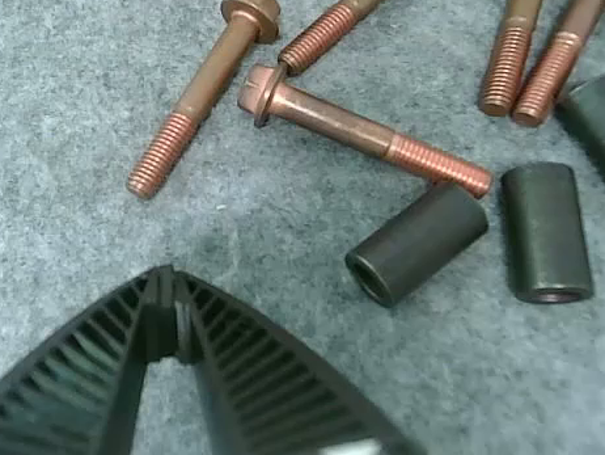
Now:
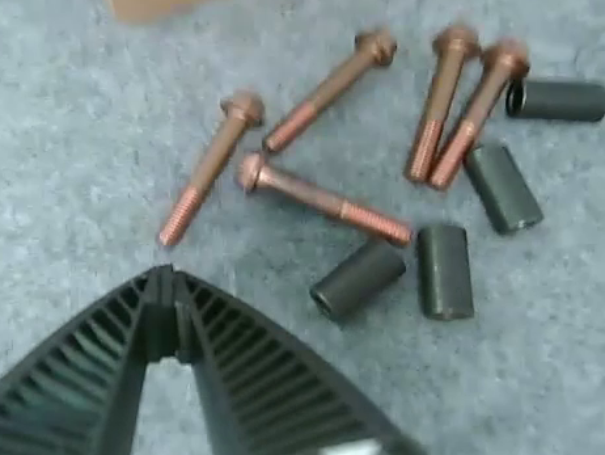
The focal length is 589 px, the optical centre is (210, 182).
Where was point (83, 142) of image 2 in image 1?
[35, 60]
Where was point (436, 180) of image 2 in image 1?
[526, 108]
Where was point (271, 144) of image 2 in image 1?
[291, 60]
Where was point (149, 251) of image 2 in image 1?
[119, 203]
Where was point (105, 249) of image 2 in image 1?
[57, 200]
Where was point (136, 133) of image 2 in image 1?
[108, 49]
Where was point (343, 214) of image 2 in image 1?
[392, 154]
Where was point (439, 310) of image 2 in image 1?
[541, 286]
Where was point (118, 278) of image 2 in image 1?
[75, 242]
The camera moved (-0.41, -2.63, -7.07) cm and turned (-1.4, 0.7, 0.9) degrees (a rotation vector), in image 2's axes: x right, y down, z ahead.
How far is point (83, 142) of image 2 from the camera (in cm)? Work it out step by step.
In image 1: (35, 60)
Lens distortion: small
With the camera's turn undone = (35, 60) rotated by (1.4, -0.7, -0.9) degrees = (24, 47)
Disparity in y = 47 - 142 = -95 px
Pixels from centre = 47 - 182 = -135 px
Depth = (focal length * move down - pixels from centre * move ahead) / disparity = (589 * (-2.63) - (-135) * (-7.07)) / (-95) = (-1549.07 - 954.45) / (-95) = -2503.52 / (-95) = 26.4 cm
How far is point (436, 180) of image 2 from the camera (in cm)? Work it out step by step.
In image 1: (526, 108)
Lens distortion: small
With the camera's turn undone = (526, 108) rotated by (1.4, -0.7, -0.9) degrees = (517, 89)
Disparity in y = 89 - 180 = -91 px
Pixels from centre = 89 - 182 = -93 px
Depth = (focal length * move down - pixels from centre * move ahead) / disparity = (589 * (-2.63) - (-93) * (-7.07)) / (-91) = (-1549.07 - 657.51) / (-91) = -2206.58 / (-91) = 24.2 cm
